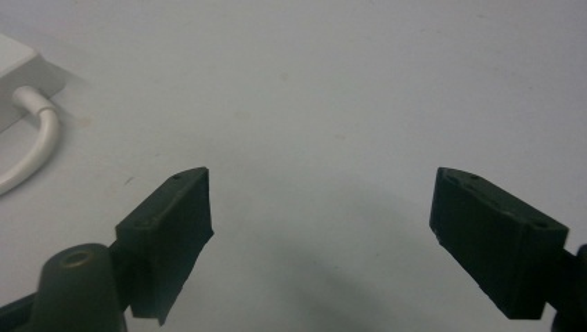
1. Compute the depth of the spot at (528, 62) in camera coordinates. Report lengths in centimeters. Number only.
22.9
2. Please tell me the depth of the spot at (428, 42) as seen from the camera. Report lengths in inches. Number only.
9.2
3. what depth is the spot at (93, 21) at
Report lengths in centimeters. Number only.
21.4
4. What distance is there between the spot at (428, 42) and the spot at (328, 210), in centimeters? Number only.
17.0
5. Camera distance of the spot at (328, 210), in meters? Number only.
0.150
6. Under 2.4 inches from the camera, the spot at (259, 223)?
no
